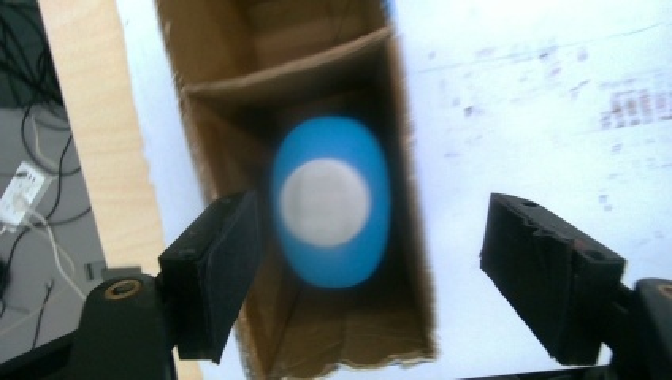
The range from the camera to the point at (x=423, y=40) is thirty centimetres.
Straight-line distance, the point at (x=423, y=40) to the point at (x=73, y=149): one hundred eighteen centimetres.
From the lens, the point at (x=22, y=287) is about one hundred fourteen centimetres away.
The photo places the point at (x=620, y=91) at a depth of twenty-nine centimetres.
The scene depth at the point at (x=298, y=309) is twenty-three centimetres.
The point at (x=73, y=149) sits one hundred six centimetres from the camera.
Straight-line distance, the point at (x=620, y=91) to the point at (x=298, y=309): thirty-two centimetres.
